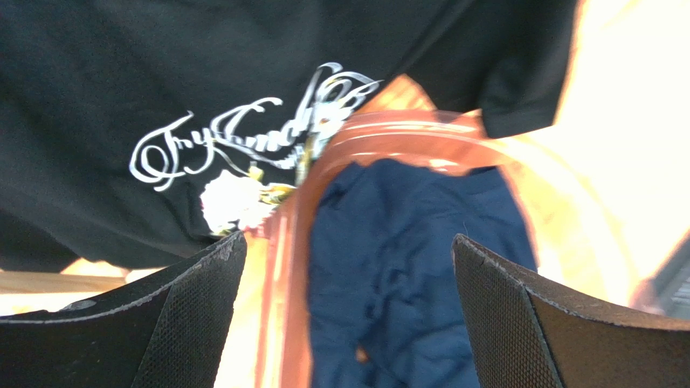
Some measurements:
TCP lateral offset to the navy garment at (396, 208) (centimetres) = right: 5.2
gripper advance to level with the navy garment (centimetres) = 16.7
